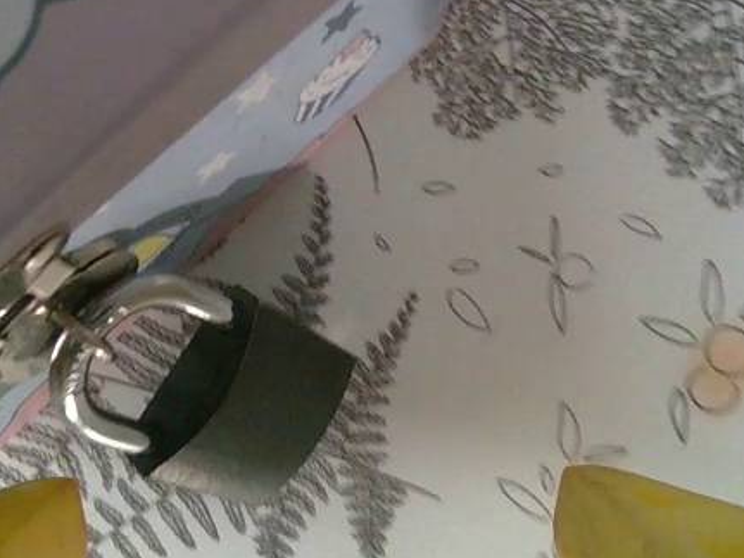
The distance from the fingertips to the padlock at [240, 394] is 0.7 inches.
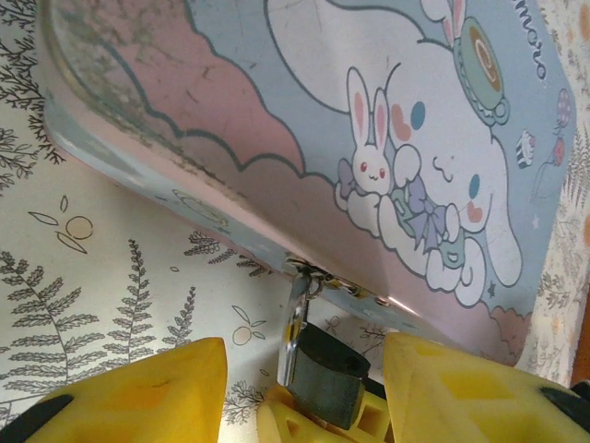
The distance from the fingertips to the padlock at [332, 370] is 1.0 inches.
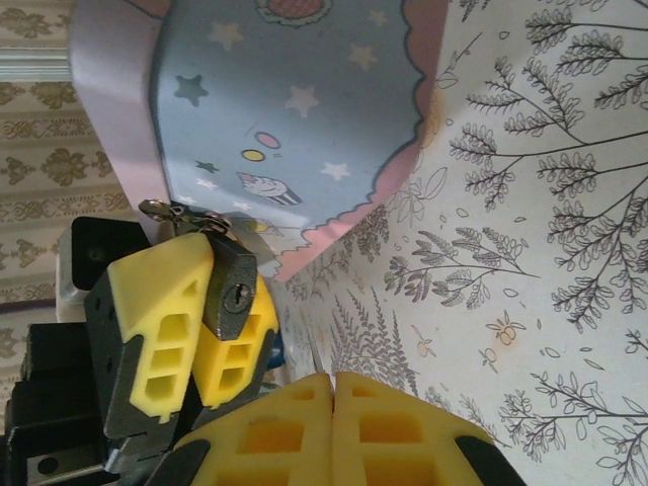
The distance from the fingertips to the padlock at [235, 292] is 2.2 inches.
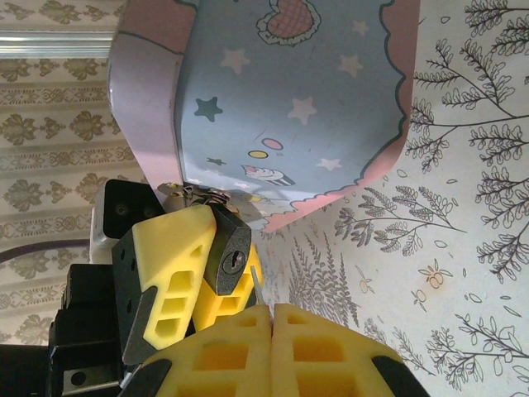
The distance from the fingertips to the pastel tin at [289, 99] is 2.4 inches.
